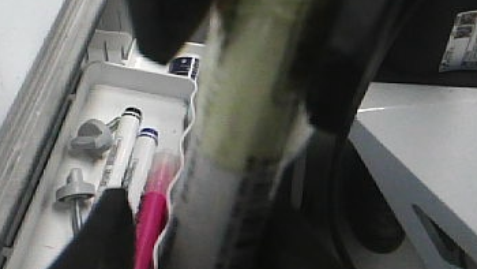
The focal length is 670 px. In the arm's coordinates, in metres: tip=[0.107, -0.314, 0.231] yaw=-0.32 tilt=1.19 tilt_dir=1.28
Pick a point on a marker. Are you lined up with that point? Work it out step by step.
Marker: at (165, 165)
Going straight down, the gripper lands at: (186, 234)
Offset right in the image ≈ -0.023 m
Offset up in the image ≈ 0.215 m
Image right, in the arm's axes = (cos(yaw), sin(yaw)) = (cos(-0.32), sin(-0.32)) = (0.949, -0.315)
Image up, in the arm's axes = (-sin(yaw), cos(yaw)) = (0.315, 0.949)
Move = offset right × image right + offset up × image up = -0.023 × (0.949, -0.315) + 0.215 × (0.315, 0.949) = (0.046, 0.211) m
Goal = tip + move = (0.107, -0.314) + (0.046, 0.211) = (0.153, -0.103) m
Length of the move = √(0.046² + 0.211²) = 0.216 m
Lined up (within 0.02 m)? 0.216 ≥ 0.02, so no
